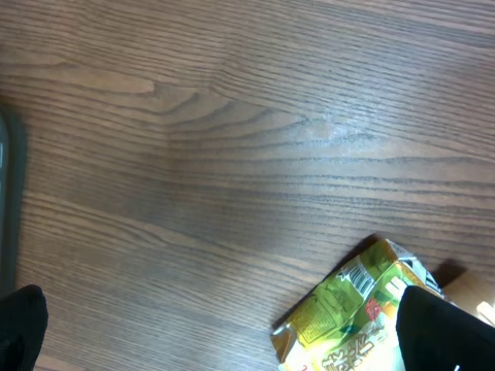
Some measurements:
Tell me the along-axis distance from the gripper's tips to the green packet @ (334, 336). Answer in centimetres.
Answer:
11.0 centimetres
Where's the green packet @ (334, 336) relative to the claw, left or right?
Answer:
right
